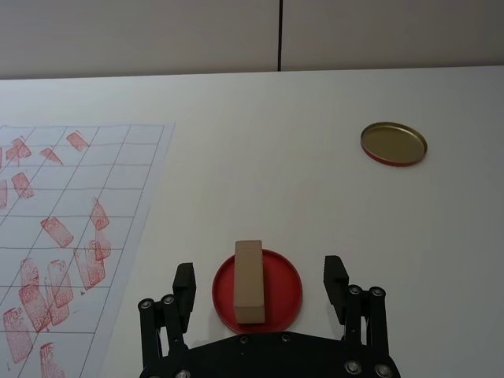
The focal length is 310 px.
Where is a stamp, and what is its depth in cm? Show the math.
Position in the image: (250, 282)
Endpoints: (247, 240), (249, 323)
Apparent size = √((249 - 247)² + (323 - 240)²) = 83 px
Actual size ≈ 5.4 cm
Depth = focal length × actual size / apparent size = 310 × 5.4 / 83 = 20.2 cm
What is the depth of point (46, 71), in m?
0.431
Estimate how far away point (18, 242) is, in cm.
26.5
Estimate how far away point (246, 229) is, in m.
0.269
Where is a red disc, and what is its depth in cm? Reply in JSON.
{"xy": [285, 294], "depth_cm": 22.4}
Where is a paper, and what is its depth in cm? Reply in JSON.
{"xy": [119, 168], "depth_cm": 31.8}
